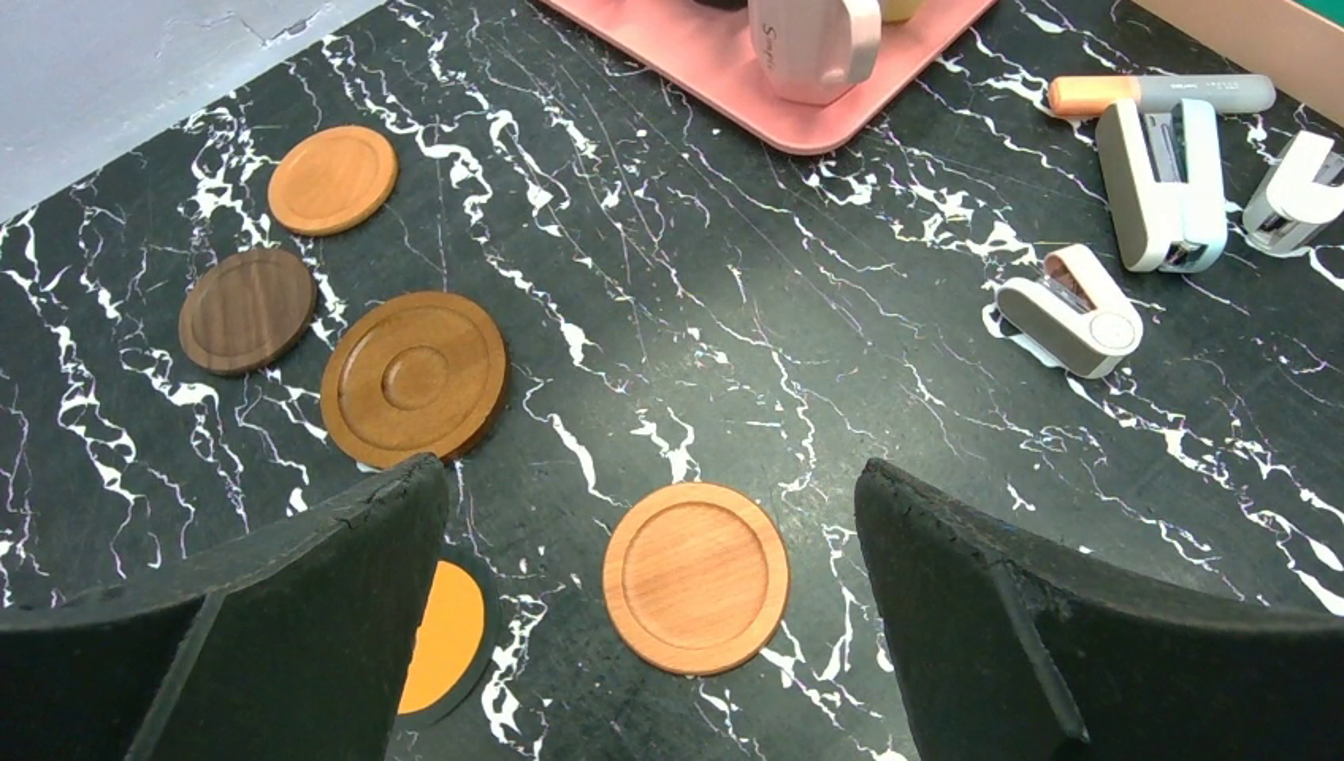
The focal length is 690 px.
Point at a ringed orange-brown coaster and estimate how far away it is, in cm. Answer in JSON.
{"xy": [698, 562], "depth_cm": 33.0}
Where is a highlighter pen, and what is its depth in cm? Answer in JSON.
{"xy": [1238, 94], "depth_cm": 38.6}
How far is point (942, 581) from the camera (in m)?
0.104
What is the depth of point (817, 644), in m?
0.314
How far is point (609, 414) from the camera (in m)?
0.372
